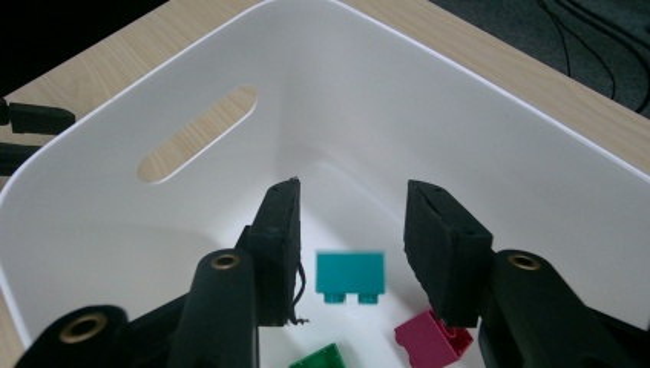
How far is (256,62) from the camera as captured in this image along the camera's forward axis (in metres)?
0.188

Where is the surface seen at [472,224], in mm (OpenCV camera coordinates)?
(34, 9, 76)

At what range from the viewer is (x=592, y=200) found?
0.133 metres

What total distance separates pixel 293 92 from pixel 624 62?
1.399m

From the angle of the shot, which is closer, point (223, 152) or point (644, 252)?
point (644, 252)

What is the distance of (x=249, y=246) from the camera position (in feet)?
0.243

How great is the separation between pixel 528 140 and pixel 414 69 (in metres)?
0.059

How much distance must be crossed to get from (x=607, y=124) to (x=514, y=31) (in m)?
1.128

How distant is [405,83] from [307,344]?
179 mm

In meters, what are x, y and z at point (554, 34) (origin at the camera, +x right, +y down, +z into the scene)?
(0.826, -0.538, 1.180)

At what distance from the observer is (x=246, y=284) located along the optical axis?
6.3 cm

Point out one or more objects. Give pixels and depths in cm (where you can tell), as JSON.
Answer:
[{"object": "white bin", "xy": [190, 223], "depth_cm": 23.6}, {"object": "green brick", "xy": [322, 361]}, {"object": "magenta brick", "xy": [433, 342], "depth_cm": 20.0}, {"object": "teal brick", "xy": [350, 276]}]

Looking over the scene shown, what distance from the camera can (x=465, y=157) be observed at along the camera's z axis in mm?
175

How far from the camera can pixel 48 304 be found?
0.121 metres

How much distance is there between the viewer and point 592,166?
0.408 ft

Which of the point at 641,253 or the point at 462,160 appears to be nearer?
the point at 641,253

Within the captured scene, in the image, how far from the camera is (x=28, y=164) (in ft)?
0.436

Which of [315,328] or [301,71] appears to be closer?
[301,71]
